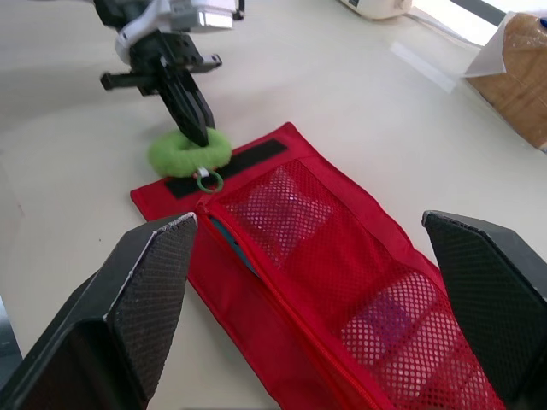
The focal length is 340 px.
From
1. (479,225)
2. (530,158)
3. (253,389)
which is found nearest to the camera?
(479,225)

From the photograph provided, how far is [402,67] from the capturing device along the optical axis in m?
0.522

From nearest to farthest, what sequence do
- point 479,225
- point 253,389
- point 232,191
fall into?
point 479,225, point 253,389, point 232,191

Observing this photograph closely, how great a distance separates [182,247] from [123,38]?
28.7cm

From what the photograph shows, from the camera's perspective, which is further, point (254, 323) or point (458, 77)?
point (458, 77)

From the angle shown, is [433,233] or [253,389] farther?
[253,389]

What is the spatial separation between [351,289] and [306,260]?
1.72 inches

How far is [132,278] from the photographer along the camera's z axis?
6.3 cm

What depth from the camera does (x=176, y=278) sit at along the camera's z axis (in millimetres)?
85

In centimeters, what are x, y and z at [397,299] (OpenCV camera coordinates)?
(10.1, 7.8, 27.4)

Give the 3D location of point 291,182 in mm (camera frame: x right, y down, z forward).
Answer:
(16, -21, 324)

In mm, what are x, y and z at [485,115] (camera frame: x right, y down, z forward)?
(312, -131, 490)

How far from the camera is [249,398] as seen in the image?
0.218m

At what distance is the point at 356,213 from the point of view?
1.036 feet

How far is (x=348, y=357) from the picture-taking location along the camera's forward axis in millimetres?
236

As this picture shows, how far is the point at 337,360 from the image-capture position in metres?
0.229

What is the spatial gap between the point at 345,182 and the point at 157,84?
0.671 feet

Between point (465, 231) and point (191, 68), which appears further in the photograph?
point (191, 68)

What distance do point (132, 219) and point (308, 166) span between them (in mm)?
173

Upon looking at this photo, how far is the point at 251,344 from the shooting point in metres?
0.235

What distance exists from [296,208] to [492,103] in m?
0.401

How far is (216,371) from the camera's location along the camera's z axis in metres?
0.224
